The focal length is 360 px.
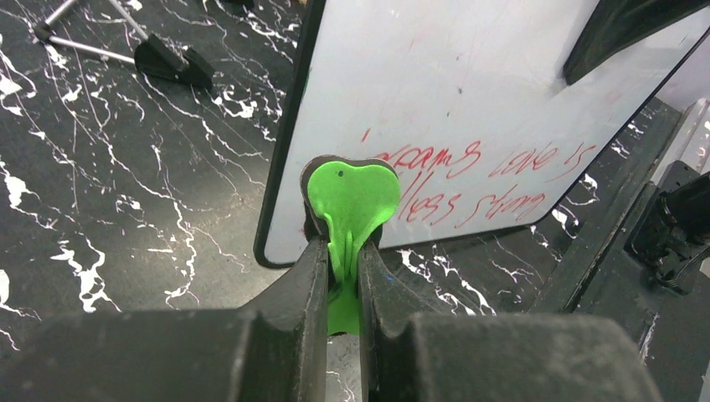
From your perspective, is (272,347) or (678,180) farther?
(678,180)

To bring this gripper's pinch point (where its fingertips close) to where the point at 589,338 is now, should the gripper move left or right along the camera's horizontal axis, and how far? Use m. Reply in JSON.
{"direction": "right", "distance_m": 0.024}

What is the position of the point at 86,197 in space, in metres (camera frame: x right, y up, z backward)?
(-0.204, 0.006, -0.278)

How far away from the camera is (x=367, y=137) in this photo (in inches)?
7.18

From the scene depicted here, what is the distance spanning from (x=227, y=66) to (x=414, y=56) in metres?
0.283

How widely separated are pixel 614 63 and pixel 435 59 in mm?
145

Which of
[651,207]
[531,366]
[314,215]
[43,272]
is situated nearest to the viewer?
[531,366]

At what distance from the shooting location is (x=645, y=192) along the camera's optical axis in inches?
16.96

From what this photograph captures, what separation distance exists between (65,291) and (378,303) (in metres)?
0.259

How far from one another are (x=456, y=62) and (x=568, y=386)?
0.556ft

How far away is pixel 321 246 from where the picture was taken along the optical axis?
0.128 m

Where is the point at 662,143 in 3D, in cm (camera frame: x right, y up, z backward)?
(43.5, 8.4, -49.4)

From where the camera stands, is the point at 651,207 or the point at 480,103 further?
the point at 651,207

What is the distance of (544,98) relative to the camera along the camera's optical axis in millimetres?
223

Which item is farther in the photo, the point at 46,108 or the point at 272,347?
the point at 46,108

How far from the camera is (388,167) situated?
0.421 feet

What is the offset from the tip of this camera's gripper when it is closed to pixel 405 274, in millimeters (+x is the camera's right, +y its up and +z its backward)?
(51, -41, -158)

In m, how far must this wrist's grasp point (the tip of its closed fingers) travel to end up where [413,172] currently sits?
0.089

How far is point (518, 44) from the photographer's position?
0.598 feet

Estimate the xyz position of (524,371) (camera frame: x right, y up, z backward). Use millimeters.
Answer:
(15, -14, -30)

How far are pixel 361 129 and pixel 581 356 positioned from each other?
0.508ft

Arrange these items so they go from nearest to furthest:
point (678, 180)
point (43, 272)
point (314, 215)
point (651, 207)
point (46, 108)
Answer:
point (314, 215) → point (43, 272) → point (46, 108) → point (651, 207) → point (678, 180)

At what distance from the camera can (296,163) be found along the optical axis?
175 mm

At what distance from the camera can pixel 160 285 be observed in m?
0.259

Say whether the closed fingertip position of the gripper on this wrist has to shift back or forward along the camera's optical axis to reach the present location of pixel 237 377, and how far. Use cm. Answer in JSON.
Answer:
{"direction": "back", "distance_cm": 11.4}

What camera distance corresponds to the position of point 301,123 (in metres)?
0.160

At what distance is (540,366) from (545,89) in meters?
0.228
